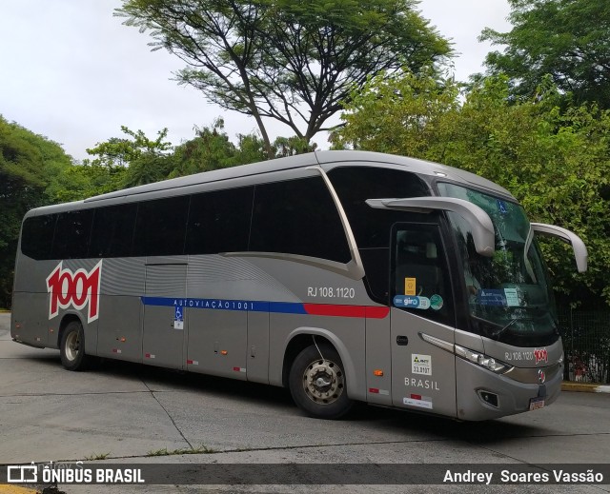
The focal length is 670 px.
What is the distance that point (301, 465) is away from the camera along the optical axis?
6352 mm

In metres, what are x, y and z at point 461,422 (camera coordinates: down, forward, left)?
(2.40, 9.18, -2.14)

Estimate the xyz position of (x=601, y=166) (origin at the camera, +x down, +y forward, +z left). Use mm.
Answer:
(-1635, 13555, -5993)

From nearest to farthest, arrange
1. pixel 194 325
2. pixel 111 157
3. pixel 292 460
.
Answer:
pixel 292 460, pixel 194 325, pixel 111 157

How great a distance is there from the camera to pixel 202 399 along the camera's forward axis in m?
10.4

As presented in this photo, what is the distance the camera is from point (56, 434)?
7418mm

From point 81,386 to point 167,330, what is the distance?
1.74 meters

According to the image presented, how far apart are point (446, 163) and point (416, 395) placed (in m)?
7.86

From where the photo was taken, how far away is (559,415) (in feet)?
33.8

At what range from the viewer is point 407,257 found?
8.02 meters

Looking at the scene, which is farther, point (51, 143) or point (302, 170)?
point (51, 143)

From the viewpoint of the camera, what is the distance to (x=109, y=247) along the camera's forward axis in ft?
43.0

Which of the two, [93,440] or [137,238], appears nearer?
[93,440]

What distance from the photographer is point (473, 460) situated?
6.87 metres

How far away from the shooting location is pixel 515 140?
13.6 m

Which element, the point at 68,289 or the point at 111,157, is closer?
the point at 68,289

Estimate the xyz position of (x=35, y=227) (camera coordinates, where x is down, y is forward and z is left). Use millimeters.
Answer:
(-462, 15484, 6209)

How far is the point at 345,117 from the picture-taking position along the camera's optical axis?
16594 millimetres

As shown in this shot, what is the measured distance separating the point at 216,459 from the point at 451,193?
4.12 metres

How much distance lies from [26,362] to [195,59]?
655 inches

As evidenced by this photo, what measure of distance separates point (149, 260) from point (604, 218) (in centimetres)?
896

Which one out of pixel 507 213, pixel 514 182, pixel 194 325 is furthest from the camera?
pixel 514 182

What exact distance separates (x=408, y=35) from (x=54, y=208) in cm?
1665
